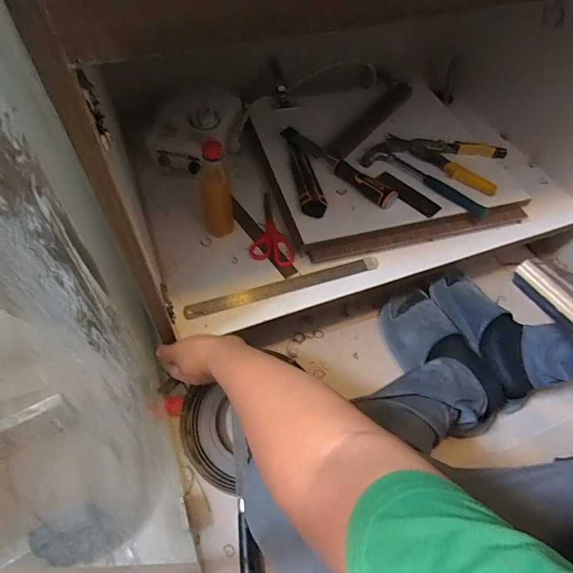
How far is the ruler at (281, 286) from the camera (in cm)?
65.8
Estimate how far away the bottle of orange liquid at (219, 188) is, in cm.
65.1
